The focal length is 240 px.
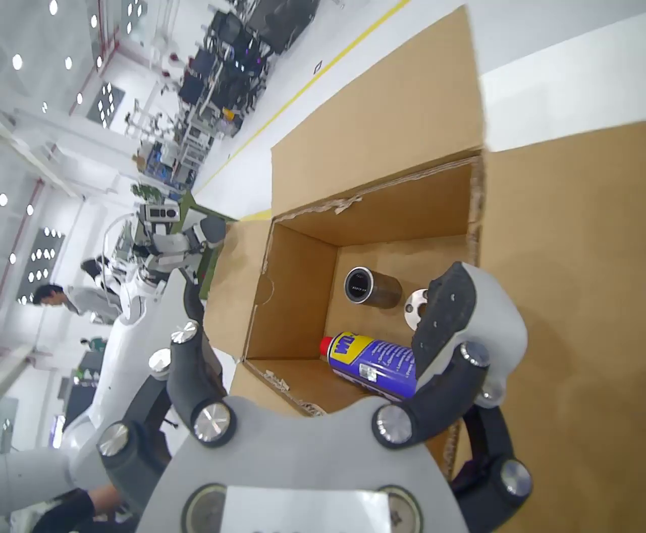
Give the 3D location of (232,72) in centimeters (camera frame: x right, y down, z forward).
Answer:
(-142.3, -314.1, 390.9)

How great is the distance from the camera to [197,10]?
4190mm

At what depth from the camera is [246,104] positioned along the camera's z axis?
4.163 meters

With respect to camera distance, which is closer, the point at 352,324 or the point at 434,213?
the point at 434,213

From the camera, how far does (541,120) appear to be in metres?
0.269

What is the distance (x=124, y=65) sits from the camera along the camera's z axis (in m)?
4.989

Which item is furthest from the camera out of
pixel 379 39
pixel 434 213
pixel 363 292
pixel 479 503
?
pixel 379 39

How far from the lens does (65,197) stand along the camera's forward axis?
5138 millimetres

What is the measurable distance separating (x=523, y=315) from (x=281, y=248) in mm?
346

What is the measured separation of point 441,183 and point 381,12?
9.122 ft

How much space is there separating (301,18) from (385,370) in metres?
4.636

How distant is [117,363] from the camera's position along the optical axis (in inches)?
15.36

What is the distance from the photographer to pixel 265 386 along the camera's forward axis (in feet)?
0.974

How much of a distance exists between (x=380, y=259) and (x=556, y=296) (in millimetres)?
288

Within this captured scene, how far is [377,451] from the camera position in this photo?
5.2 centimetres

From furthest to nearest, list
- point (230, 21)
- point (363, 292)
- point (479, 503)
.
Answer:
point (230, 21), point (363, 292), point (479, 503)

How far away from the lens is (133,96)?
5.215 meters

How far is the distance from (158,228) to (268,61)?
4.913m

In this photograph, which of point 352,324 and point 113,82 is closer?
point 352,324

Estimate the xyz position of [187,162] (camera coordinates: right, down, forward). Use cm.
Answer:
(-284.9, -210.6, 520.3)

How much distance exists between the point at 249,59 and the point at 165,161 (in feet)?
9.061

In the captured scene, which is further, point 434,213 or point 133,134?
point 133,134

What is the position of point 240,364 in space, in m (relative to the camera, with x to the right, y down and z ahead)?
(-0.117, 0.163, 0.364)
